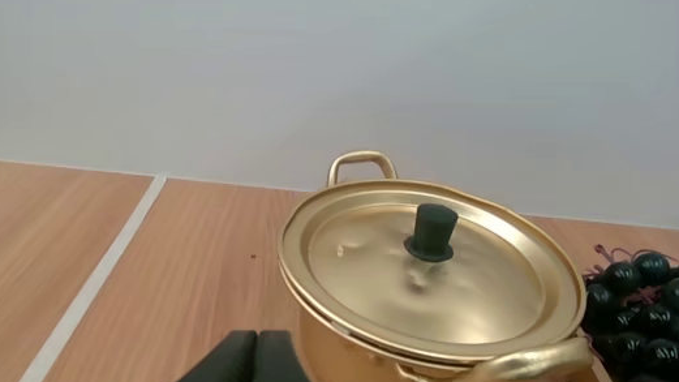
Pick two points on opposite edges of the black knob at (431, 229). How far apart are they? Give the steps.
Real span ≈ 3.2 cm
Endpoints: (427, 261), (435, 203)
Span in the image = √((435 - 427)² + (261 - 203)²) = 59 px
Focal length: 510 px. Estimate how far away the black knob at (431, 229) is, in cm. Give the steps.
Depth = focal length · real span / span in the image = 510 · 3.2 / 59 = 27.7 cm
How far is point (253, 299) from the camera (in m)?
0.355
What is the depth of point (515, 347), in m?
0.227
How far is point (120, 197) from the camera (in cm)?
45.6
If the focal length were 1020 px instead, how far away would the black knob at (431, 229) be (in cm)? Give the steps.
Depth = focal length · real span / span in the image = 1020 · 3.2 / 59 = 55.3 cm
